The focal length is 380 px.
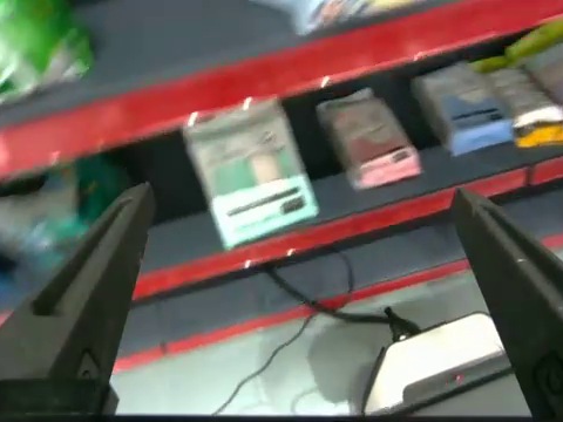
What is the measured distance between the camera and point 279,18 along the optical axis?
1.185 feet

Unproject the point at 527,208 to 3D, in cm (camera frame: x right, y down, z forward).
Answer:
(65.4, -0.7, 103.2)

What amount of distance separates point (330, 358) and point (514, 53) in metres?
0.84

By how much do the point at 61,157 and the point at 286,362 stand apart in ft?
2.90

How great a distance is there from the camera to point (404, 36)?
1.157ft

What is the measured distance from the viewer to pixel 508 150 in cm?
72.5

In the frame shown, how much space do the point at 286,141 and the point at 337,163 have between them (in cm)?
13.5

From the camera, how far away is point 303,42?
0.34 m

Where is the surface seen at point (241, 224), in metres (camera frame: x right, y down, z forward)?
(-0.067, 0.023, 0.655)

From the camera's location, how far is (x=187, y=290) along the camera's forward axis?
1000mm

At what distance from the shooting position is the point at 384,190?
0.71 meters

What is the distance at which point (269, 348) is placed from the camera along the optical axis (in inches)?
41.91

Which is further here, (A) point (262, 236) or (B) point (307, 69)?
(A) point (262, 236)

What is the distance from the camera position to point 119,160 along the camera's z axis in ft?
2.37

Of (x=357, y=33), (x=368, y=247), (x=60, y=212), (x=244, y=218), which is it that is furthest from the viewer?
(x=368, y=247)

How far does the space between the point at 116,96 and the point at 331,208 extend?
1.447ft

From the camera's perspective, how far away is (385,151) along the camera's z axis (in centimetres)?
70.6

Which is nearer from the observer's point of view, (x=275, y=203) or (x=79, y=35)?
(x=79, y=35)

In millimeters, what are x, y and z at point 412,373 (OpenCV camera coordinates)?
(279, 346, 819)

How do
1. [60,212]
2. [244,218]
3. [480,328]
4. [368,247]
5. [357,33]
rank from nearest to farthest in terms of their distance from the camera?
[357,33], [60,212], [244,218], [480,328], [368,247]

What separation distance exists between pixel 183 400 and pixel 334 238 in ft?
2.17

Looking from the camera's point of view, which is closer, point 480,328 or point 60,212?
point 60,212

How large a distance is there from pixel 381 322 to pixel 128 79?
938 mm
